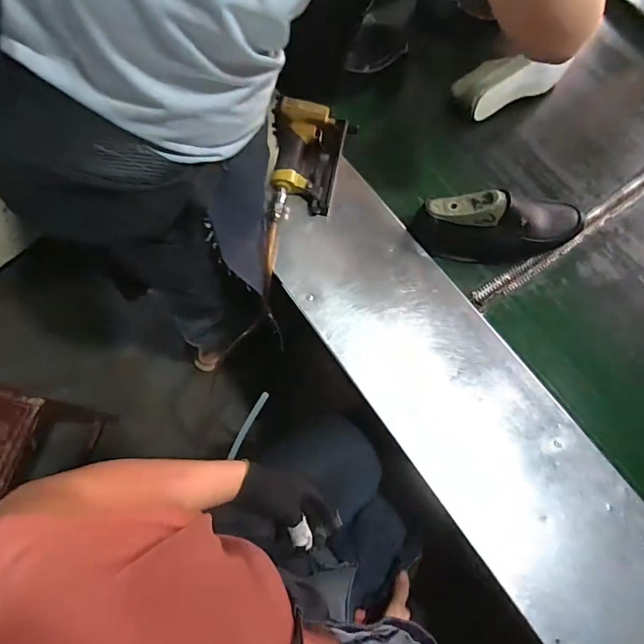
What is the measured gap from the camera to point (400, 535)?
2.126 feet

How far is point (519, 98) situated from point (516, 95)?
21mm

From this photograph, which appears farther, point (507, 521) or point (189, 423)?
point (189, 423)

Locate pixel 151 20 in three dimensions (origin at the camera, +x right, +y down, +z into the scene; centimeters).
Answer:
(-12.8, -22.7, 30.9)

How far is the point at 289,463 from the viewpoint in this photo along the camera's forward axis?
677 millimetres

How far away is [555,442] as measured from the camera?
56.6 cm

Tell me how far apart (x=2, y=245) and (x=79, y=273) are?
9.52 inches

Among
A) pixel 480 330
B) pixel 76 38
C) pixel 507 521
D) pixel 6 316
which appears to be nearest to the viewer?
pixel 76 38

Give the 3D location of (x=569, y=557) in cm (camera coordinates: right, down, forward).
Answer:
(31.6, 30.0, 52.4)

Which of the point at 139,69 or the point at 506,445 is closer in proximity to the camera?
the point at 139,69

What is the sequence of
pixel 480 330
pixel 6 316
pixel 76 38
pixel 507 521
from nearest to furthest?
pixel 76 38, pixel 507 521, pixel 480 330, pixel 6 316

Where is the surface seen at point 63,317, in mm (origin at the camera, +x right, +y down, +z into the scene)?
(-798, -12, 1271)

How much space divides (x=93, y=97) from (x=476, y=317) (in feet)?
1.780

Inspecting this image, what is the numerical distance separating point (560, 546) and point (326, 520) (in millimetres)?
307

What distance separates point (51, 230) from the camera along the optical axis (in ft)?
4.231

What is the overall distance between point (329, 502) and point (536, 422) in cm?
33.0

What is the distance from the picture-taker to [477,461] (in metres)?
0.566

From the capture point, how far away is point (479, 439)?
1.887 ft

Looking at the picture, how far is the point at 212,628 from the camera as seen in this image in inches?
8.01

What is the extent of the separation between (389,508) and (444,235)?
0.447 meters

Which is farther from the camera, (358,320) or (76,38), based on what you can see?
(358,320)

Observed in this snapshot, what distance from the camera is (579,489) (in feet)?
1.808

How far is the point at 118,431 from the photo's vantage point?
1.225 meters
